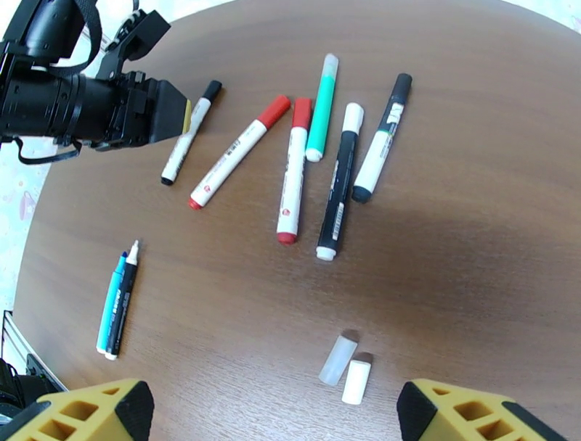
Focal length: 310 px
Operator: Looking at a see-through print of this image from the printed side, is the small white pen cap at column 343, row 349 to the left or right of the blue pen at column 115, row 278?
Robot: right
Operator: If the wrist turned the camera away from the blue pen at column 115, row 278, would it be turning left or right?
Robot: right
